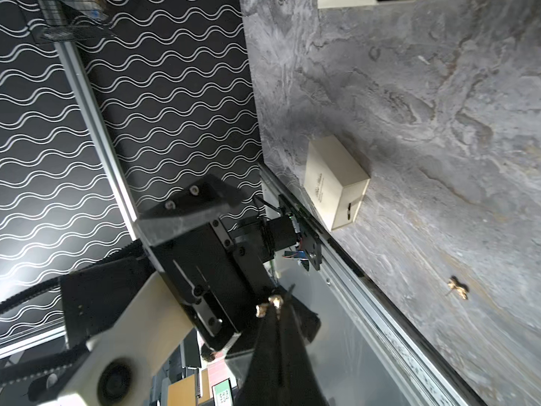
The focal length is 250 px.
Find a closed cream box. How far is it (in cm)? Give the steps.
Location: (335, 183)
Edge pixels: (314, 137), (355, 219)
Size in the image = √((355 - 314)² + (219 - 137)²) = 92 px
True size ≈ 10.8 cm
Distance = focal length × true size / size in the image = 250 × 10.8 / 92 = 29.3 cm
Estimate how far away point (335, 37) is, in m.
0.27
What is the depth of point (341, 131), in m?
0.30
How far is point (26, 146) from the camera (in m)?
0.57
